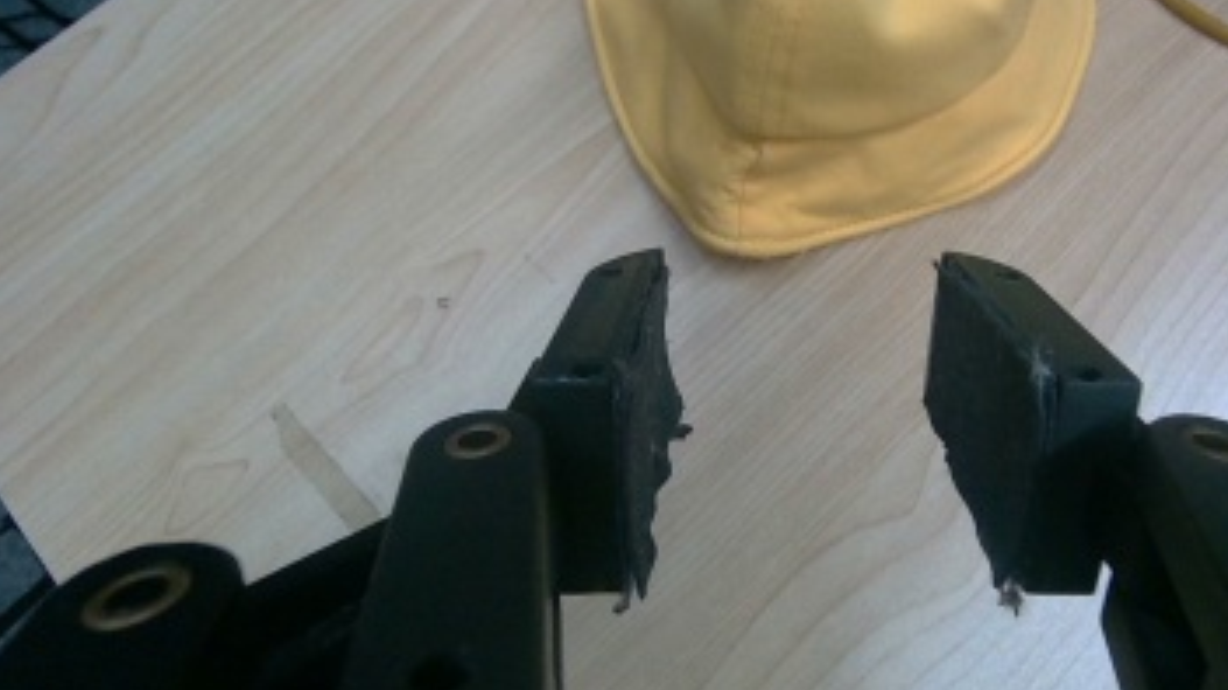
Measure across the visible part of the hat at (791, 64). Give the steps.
Actual size ≈ 17.3 cm
Opposite edges: (600, 64), (1086, 64)
Size in the image = 1086 − 600 = 486 px
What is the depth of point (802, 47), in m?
0.195
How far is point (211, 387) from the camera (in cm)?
25.3
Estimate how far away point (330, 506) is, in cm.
23.8
